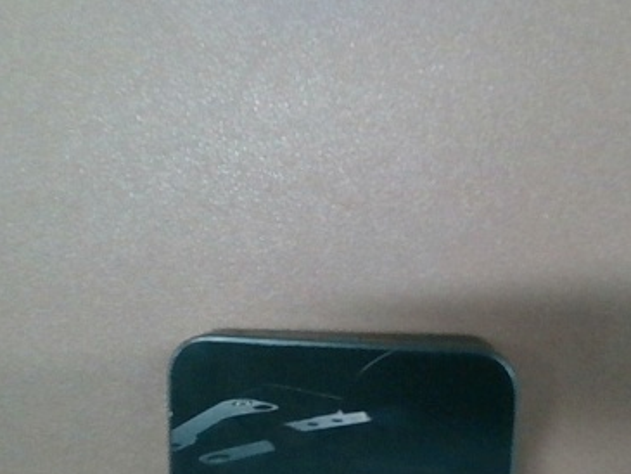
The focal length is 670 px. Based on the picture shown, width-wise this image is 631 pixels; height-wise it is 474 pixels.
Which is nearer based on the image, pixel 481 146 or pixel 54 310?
pixel 481 146

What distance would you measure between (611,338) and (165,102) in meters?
0.112

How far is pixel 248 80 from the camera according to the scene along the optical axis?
15.5cm

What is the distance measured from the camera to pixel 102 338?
0.532 ft

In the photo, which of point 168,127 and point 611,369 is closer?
point 611,369

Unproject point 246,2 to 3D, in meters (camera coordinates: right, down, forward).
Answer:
(-0.015, -0.051, 0.155)

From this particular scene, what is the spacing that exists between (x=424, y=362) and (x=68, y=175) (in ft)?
0.307

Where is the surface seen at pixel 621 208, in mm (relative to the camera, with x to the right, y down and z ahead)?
(64, -6, 136)

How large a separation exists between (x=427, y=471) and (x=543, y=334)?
3.8 cm

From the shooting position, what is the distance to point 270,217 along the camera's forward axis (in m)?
0.153

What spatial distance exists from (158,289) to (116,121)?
39mm

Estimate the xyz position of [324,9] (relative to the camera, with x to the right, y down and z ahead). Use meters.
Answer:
(0.002, -0.049, 0.151)

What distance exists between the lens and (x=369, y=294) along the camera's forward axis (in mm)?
148

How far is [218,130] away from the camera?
6.14 inches

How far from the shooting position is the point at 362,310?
0.486ft

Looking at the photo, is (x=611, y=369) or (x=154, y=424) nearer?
(x=611, y=369)

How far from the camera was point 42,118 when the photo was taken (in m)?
0.166

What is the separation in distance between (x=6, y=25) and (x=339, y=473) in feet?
0.419

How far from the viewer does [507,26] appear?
0.465 ft

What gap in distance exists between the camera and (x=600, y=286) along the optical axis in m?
0.137
